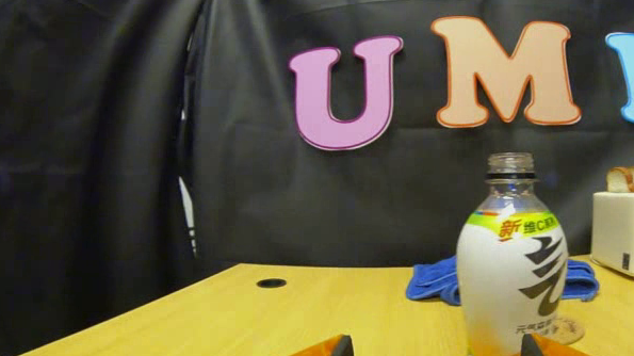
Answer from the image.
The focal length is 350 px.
Tell me the distance between the spot at (622, 325) and the bottle at (510, 292). [inches] Digits only. -> 11.9
Is the distance from the camera to the spot at (478, 289) smaller than the distance from the camera to the spot at (592, 140)? -> yes
Find the distance between the bottle at (510, 292) and the camera. [inches] Digits only. -> 5.5
How much deeper does the spot at (470, 113) sit in the image than the spot at (628, 208)? [inches] Digits only. -> 13.4
From the camera, how far is the spot at (622, 325)? [inches] Digits only. -> 9.6
How far is the spot at (264, 74) from me, looking through this camera? [inches] Digits only. -> 38.3
